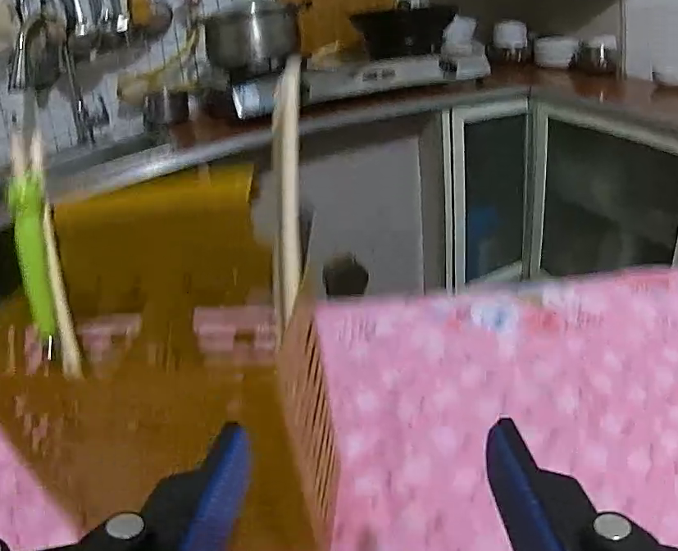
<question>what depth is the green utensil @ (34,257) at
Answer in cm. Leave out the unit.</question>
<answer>21.5</answer>
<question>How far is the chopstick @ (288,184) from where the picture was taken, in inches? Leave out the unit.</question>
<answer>8.0</answer>
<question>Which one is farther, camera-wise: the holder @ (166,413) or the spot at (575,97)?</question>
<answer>spot at (575,97)</answer>
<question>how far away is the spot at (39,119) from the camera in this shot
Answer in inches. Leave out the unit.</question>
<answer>47.9</answer>
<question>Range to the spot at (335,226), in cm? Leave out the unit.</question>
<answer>123.9</answer>
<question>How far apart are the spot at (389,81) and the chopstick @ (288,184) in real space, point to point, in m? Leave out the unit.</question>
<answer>1.043</answer>
